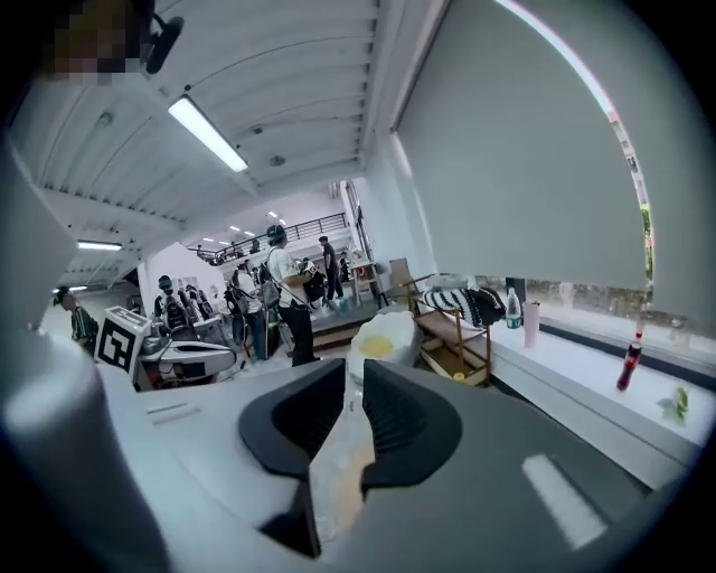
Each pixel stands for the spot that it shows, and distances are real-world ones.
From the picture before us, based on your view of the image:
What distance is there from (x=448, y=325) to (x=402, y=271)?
1259mm

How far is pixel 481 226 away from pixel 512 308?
2.004ft

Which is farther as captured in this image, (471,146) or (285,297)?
(285,297)

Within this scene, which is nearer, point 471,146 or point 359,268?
point 471,146

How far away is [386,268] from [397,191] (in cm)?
163.5

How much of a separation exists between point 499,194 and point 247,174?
10.393ft

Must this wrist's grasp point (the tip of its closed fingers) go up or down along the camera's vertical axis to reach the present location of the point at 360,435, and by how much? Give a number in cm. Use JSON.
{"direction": "down", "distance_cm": 103.7}

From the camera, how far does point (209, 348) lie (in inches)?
7.86

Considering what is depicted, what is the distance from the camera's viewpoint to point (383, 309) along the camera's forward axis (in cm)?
216.7

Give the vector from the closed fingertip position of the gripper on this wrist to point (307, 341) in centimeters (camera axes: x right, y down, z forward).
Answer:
(-45.9, 51.6, 137.2)

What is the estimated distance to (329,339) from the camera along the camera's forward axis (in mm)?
2541

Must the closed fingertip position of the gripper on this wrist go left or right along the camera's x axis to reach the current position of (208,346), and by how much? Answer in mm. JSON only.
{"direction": "left", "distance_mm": 223}

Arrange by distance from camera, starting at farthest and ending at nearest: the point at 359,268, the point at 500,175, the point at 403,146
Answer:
the point at 359,268
the point at 403,146
the point at 500,175

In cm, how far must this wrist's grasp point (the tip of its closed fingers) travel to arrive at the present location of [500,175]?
125.5

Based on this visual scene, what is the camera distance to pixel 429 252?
1.828 meters

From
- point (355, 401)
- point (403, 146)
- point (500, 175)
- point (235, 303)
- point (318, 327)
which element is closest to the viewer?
point (500, 175)

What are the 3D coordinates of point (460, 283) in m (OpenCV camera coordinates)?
(0.653, 0.019, 0.971)

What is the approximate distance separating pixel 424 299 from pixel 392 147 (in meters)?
1.845

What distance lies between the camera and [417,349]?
1.366 m

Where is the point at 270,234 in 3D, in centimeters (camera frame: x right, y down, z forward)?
(-87.7, -46.5, 155.9)

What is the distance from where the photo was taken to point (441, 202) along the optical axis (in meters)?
1.398

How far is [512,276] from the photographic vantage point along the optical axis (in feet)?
2.816

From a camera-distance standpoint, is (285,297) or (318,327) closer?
(285,297)

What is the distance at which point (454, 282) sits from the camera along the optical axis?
1001 millimetres

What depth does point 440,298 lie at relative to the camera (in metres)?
0.966

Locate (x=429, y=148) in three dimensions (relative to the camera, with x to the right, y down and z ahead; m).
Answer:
(0.660, -1.218, 1.247)

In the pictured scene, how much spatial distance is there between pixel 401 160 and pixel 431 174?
1.856 ft
